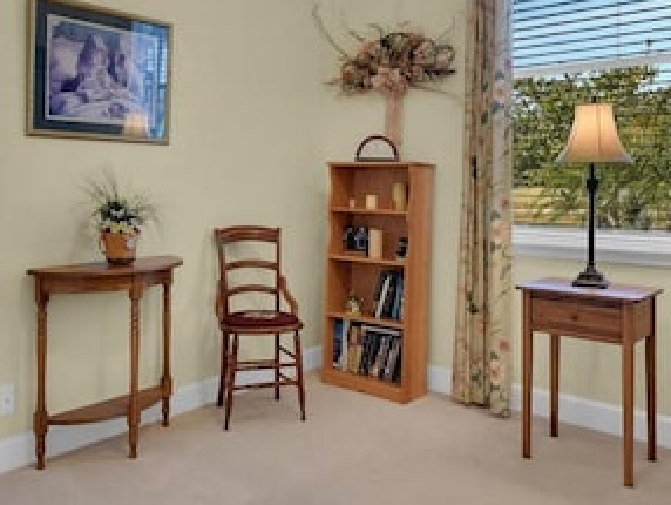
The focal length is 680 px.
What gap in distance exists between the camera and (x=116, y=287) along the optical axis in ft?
9.18

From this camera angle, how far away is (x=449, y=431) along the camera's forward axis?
3.38m

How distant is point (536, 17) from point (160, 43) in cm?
198

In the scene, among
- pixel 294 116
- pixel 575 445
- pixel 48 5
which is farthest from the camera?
pixel 294 116

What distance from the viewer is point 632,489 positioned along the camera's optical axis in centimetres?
279

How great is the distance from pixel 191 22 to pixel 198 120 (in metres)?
0.51

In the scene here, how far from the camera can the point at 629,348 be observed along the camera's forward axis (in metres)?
2.79

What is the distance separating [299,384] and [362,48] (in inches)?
79.2

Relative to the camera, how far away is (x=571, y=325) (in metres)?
2.96

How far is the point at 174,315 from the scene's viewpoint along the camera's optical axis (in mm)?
3491

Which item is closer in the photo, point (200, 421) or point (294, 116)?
point (200, 421)

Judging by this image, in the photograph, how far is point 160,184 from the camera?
3320 mm

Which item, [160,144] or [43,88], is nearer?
[43,88]

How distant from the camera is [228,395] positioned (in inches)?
131

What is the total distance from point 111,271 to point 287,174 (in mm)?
1559

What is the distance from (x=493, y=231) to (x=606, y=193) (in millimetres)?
567

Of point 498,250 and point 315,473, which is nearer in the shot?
point 315,473

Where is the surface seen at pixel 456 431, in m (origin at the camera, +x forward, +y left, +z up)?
(3.38, -0.56, -0.83)

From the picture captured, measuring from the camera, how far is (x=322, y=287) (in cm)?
439

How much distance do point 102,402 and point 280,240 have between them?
136 cm

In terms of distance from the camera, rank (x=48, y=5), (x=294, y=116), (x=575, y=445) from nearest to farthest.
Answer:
1. (x=48, y=5)
2. (x=575, y=445)
3. (x=294, y=116)

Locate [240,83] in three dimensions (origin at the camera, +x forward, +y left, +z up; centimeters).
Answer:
(371, 55, 96)

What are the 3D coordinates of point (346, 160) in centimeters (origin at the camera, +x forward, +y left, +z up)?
(422, -5, 59)
